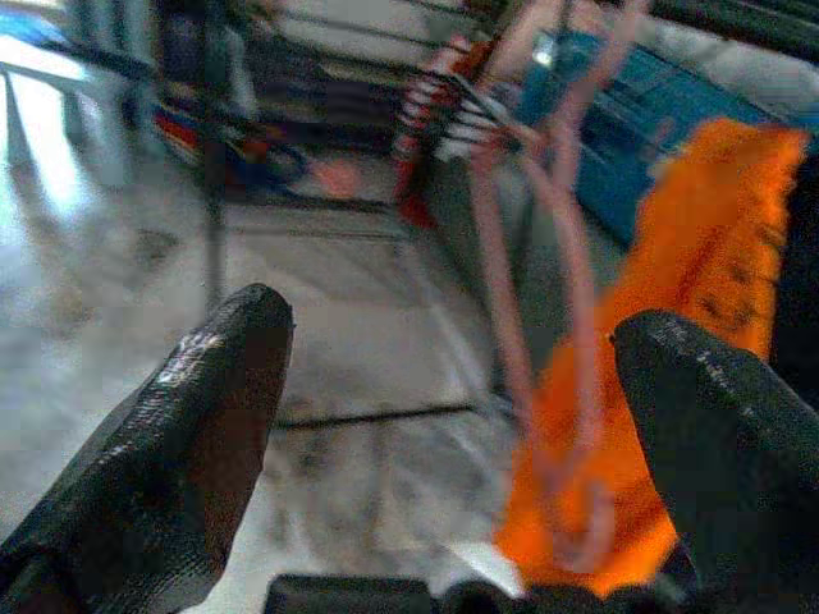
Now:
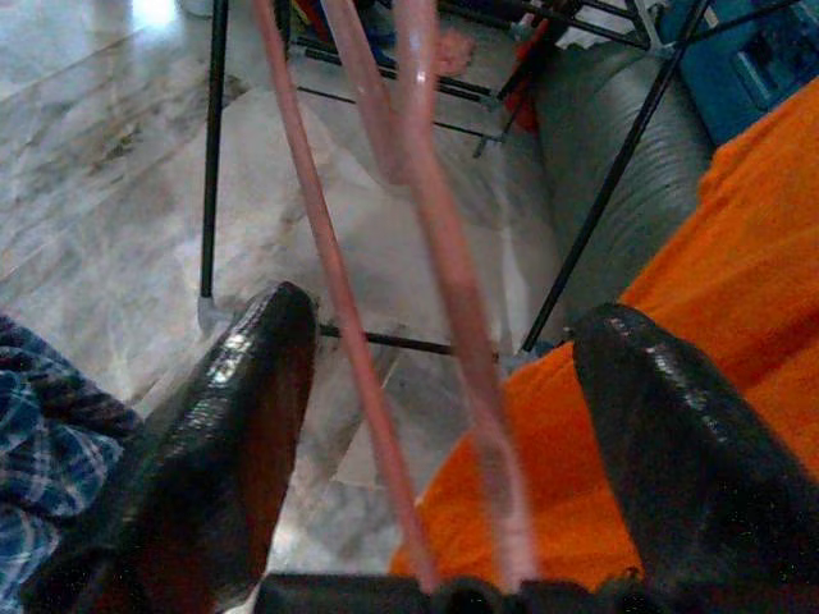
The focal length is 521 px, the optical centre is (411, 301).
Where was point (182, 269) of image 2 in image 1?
hidden
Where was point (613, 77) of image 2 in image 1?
[493, 176]
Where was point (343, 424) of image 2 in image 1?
[367, 500]
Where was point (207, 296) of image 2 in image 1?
hidden
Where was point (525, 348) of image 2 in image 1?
[496, 393]
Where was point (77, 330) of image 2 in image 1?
hidden
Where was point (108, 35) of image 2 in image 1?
[35, 219]
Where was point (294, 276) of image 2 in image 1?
hidden
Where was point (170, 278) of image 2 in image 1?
hidden
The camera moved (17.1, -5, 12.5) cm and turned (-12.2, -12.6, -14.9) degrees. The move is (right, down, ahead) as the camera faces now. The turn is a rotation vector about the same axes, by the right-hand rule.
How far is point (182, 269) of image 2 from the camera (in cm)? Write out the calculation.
Match in image 1: hidden, so can't triangulate
Depth ≈ 87.2 cm
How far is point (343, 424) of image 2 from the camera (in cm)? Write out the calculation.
Match in image 1: (367, 500)
Lens distortion: small
Without the rotation = (367, 500) rotated by (12.2, 12.6, 14.9) degrees = (447, 379)
Parallax in x = 447 - 343 = 104 px
Pixels from centre = 447 - 411 = 36 px
Depth = (focal length · move right - pixels from centre · move ahead) / parallax = (521 · 17.1 - 36 · 12.5) / 104 = (8909.1 - 450) / 104 = 8459.1 / 104 = 81.3 cm
